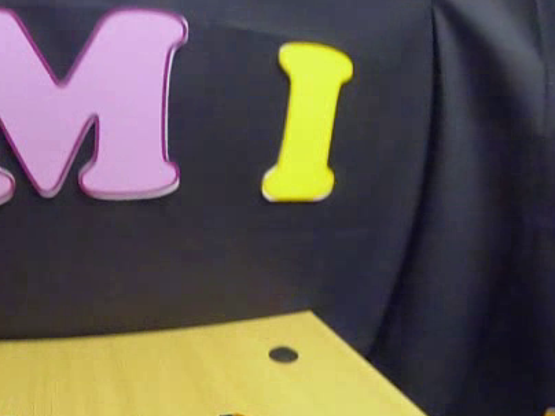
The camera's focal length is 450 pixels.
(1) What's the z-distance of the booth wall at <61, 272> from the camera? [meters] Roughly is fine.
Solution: The booth wall at <61, 272> is at a depth of 0.57 m.
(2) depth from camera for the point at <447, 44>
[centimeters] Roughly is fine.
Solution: Seen from the camera, the point at <447, 44> lies at a depth of 66 cm.
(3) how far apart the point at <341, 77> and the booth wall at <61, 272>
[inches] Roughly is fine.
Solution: The point at <341, 77> and the booth wall at <61, 272> are 22 in apart.
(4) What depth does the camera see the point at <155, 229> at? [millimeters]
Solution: Relative to the camera, the point at <155, 229> sits at a depth of 626 mm.
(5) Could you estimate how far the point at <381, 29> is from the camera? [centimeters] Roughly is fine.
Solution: The point at <381, 29> is at a depth of 69 cm.
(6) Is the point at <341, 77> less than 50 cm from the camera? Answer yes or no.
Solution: no
